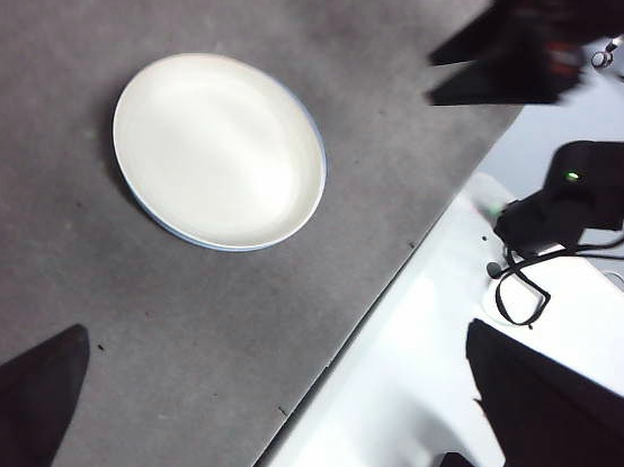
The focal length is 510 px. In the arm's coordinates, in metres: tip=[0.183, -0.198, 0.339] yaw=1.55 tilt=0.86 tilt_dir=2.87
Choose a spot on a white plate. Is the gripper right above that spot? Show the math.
White plate: at (217, 151)
Where the gripper would land: (166, 430)
Error right in the image ≈ 0.023 m
Error up in the image ≈ 0.251 m
Image right, in the arm's axes = (cos(yaw), sin(yaw)) = (cos(1.55), sin(1.55)) = (0.021, 1.000)
Image up, in the arm's axes = (-sin(yaw), cos(yaw)) = (-1.000, 0.021)
Move = error right × image right + error up × image up = 0.023 × (0.021, 1.000) + 0.251 × (-1.000, 0.021) = (-0.251, 0.028) m
Goal = tip + move = (0.183, -0.198) + (-0.251, 0.028) = (-0.068, -0.170) m
Length of the move = √((-0.251)² + 0.028²) = 0.253 m
Lined up (within 0.02 m)? 0.253 ≥ 0.02, so no
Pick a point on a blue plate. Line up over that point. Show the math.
Blue plate: at (163, 223)
Where the gripper would land: (166, 430)
Error right in the image ≈ -0.021 m
Error up in the image ≈ 0.163 m
Image right, in the arm's axes = (cos(yaw), sin(yaw)) = (cos(1.55), sin(1.55)) = (0.021, 1.000)
Image up, in the arm's axes = (-sin(yaw), cos(yaw)) = (-1.000, 0.021)
Move = error right × image right + error up × image up = -0.021 × (0.021, 1.000) + 0.163 × (-1.000, 0.021) = (-0.163, -0.018) m
Goal = tip + move = (0.183, -0.198) + (-0.163, -0.018) = (0.020, -0.216) m
Length of the move = √((-0.163)² + (-0.018)²) = 0.164 m
Lined up to begin with (within 0.02 m)? 0.164 ≥ 0.02, so no
